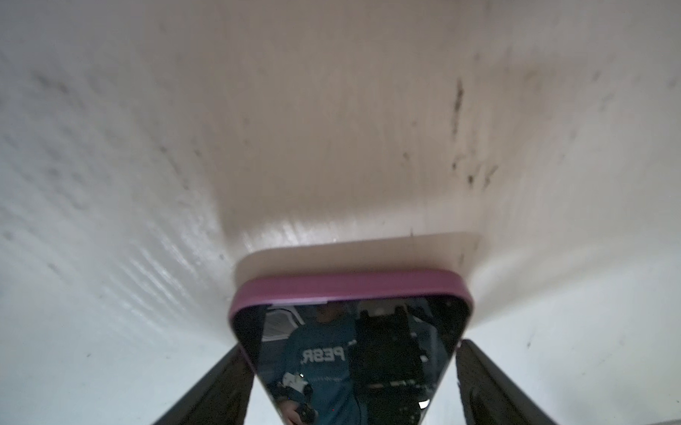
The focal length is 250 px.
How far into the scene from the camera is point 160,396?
119 millimetres

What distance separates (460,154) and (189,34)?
2.21 inches

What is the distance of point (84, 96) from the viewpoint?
48 mm

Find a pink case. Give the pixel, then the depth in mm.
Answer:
[348,288], 68 mm

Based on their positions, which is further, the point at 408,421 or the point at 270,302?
the point at 408,421

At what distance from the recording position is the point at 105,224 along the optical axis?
64mm

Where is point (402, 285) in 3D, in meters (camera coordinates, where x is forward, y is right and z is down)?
(0.067, 0.017, 0.018)

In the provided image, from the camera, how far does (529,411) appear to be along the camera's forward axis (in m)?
0.059

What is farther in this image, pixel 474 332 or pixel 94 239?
pixel 474 332

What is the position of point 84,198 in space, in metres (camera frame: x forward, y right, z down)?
(0.060, -0.057, -0.003)

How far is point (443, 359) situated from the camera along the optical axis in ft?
0.277

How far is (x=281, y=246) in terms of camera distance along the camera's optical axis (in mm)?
71

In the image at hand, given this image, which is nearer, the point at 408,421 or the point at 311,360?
the point at 311,360

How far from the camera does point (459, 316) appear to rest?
0.072 metres

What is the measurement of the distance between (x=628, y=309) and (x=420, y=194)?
111mm

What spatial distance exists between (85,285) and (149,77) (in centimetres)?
6.4

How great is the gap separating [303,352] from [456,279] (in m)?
0.051

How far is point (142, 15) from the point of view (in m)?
0.042
